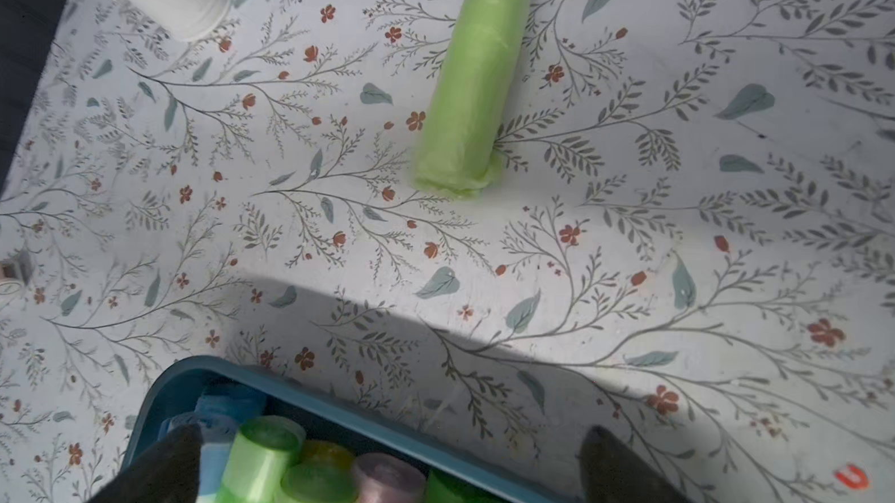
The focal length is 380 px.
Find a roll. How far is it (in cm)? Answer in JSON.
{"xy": [473, 86], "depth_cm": 25.5}
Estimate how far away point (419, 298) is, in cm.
28.6
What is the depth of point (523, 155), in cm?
28.2
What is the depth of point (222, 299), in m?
0.34
